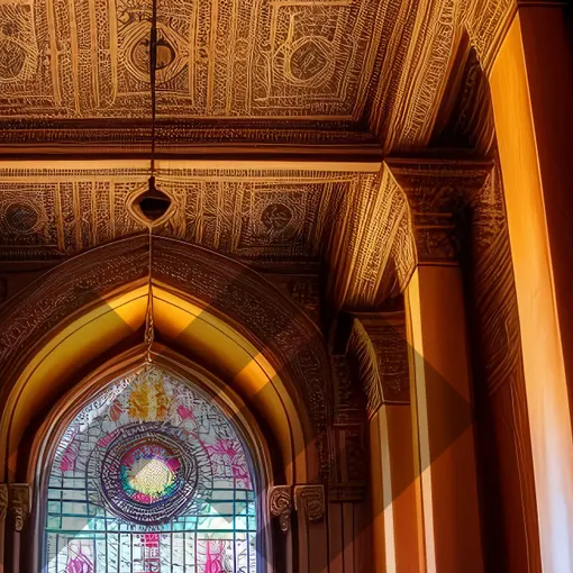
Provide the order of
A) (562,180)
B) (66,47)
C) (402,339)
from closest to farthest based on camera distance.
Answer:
(562,180), (66,47), (402,339)

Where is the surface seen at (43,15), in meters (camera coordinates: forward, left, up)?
(8.59, 1.71, 1.90)

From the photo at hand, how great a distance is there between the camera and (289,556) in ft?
39.5

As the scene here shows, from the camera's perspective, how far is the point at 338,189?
1108 cm

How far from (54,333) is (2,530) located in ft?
6.68

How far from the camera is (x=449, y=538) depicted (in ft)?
27.4

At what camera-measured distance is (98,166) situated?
32.4ft

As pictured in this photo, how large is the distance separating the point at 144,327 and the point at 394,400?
3.21 metres

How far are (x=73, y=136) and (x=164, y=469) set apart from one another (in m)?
4.61

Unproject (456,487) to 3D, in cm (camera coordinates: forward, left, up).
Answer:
(844, -118, -139)

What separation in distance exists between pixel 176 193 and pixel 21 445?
3.31 metres

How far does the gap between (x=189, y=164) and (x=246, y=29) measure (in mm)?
1400

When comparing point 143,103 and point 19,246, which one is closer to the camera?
point 143,103

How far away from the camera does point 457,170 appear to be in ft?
31.0

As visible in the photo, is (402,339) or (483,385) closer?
(483,385)

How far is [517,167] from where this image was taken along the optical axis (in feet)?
20.9

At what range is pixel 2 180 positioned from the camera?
10.2m

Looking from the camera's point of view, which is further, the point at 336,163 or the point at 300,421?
the point at 300,421

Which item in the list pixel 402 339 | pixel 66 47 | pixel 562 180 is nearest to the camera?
pixel 562 180

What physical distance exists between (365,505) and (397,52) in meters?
4.84

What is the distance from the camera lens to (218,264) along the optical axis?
12.1 m

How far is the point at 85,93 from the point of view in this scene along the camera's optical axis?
9485 mm

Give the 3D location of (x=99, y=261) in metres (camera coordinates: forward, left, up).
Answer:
(12.03, 1.87, 0.26)
